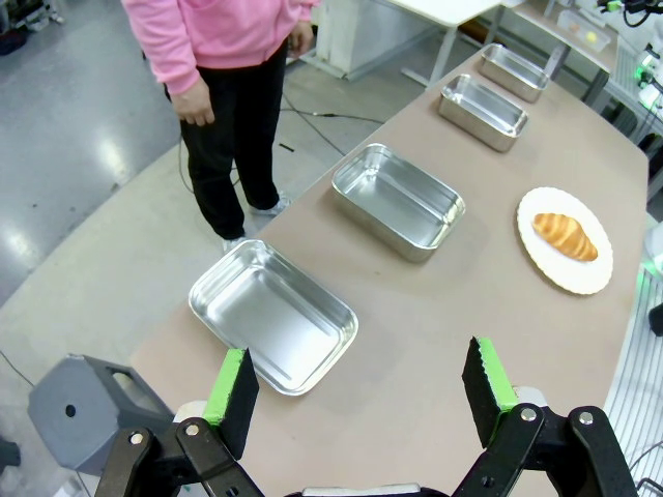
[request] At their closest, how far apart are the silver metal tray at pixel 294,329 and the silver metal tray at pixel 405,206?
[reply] 0.119 m
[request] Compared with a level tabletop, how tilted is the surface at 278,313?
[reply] 2°
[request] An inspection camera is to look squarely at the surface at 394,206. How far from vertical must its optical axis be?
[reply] 0°
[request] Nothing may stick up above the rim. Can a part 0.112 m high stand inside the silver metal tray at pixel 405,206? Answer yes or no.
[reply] no
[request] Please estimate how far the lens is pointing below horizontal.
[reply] 59°
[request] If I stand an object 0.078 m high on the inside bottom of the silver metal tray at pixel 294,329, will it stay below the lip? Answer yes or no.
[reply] no
